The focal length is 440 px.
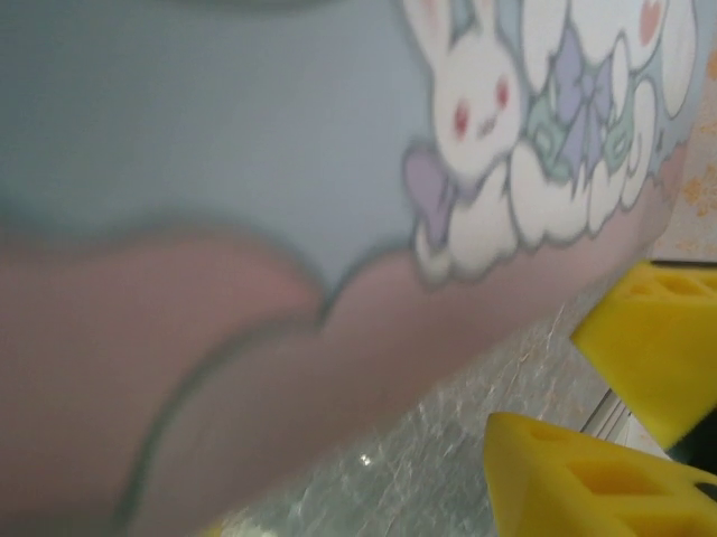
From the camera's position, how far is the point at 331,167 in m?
0.125

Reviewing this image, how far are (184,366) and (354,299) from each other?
2.25 inches

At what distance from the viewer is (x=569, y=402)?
36.7cm

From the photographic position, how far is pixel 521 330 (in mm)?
254

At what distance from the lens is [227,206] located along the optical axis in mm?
103

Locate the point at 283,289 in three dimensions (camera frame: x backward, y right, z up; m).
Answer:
(-0.120, -0.019, -0.005)

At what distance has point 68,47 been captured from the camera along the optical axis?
75 mm

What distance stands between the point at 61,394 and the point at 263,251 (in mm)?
53

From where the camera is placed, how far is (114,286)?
8.8 cm

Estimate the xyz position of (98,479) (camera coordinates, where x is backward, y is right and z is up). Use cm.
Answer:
(-7.2, -4.2, -3.5)

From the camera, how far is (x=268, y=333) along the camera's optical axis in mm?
119

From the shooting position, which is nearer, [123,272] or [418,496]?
[123,272]

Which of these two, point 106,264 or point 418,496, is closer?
point 106,264

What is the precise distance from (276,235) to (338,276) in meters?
0.027

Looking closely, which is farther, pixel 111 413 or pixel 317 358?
pixel 317 358

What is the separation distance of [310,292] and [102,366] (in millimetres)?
56

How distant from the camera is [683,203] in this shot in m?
0.534

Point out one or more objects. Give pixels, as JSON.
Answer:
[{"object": "tin", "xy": [224, 168]}]
